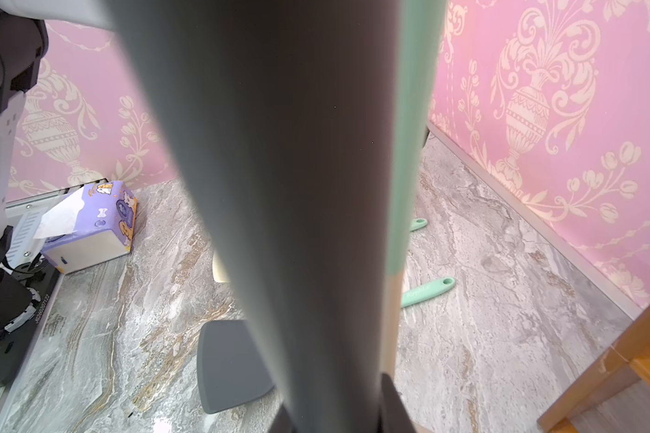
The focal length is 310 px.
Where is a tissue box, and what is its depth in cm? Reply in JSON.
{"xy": [102, 204], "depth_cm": 49.9}
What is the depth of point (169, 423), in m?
0.329
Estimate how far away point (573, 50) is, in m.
0.382
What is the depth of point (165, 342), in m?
0.393
